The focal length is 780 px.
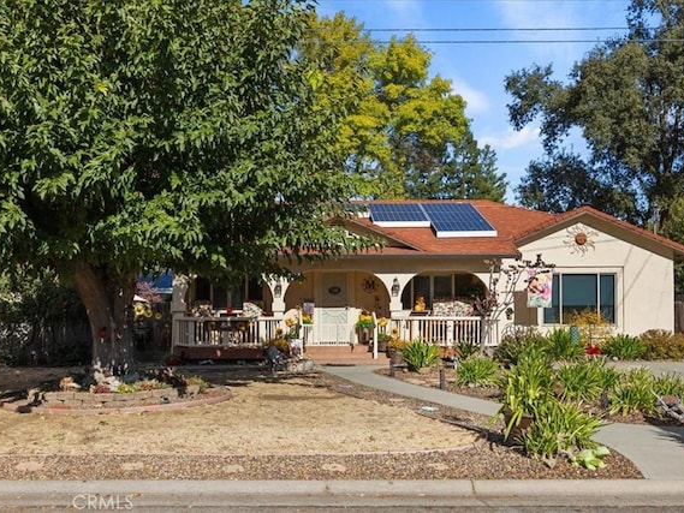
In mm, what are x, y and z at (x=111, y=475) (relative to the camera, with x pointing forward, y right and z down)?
(7392, -2180, 2067)

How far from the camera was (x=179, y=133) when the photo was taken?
9.36 meters

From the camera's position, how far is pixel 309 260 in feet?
41.5

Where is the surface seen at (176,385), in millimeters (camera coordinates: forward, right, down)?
(12341, -2620, 2032)

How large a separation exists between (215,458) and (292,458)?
788 millimetres

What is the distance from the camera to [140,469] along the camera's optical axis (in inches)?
299

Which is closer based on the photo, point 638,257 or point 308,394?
point 308,394

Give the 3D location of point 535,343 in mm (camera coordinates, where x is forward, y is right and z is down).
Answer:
(17509, 4371, 1955)

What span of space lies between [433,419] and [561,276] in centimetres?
1179

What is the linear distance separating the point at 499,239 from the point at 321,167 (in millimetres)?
10390

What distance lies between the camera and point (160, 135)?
9671mm

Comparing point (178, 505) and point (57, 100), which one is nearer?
point (178, 505)

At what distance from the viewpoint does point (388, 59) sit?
118ft

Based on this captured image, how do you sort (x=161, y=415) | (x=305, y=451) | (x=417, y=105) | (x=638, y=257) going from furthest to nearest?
1. (x=417, y=105)
2. (x=638, y=257)
3. (x=161, y=415)
4. (x=305, y=451)

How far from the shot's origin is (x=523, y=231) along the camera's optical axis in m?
21.7

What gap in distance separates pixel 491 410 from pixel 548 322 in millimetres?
10322

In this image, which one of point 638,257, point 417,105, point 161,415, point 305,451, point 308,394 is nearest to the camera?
point 305,451

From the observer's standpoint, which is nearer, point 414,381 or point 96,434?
point 96,434

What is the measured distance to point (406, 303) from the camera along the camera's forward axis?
21.3 meters

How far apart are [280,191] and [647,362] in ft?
41.4

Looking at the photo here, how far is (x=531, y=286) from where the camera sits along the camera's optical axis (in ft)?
63.7

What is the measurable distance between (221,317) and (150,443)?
33.7ft

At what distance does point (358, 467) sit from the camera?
765 centimetres
